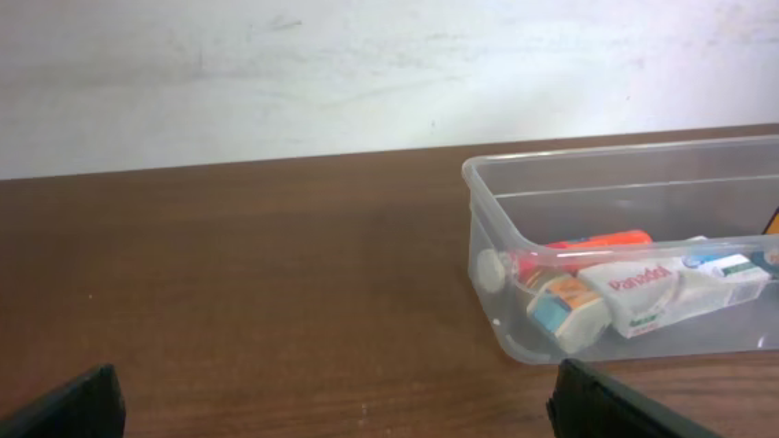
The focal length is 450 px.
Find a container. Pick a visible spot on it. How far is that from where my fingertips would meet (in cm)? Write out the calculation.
Where the fingertips would meet: at (336, 386), depth ≈ 9.5 cm
Container: at (686, 191), depth ≈ 35.8 cm
Forward = object depth - fingertip depth = 35.8 - 9.5 = 26.3 cm
Right of the fingertips ≈ 28.2 cm
Down from the fingertips ≈ -6.4 cm
Distance = √(forward² + right² + down²) = √(26.3² + 28.2² + (-6.4)²) = 39.1 cm
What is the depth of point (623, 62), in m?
0.583
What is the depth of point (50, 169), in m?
0.628
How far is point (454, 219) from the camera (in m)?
0.463
